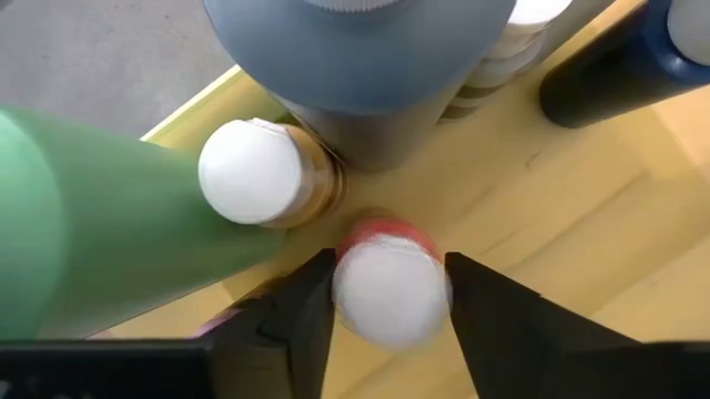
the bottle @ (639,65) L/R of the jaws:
right
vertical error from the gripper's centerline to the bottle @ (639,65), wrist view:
up: 5.8 cm
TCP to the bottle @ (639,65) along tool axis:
2.6 cm
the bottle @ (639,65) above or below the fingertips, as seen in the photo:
above
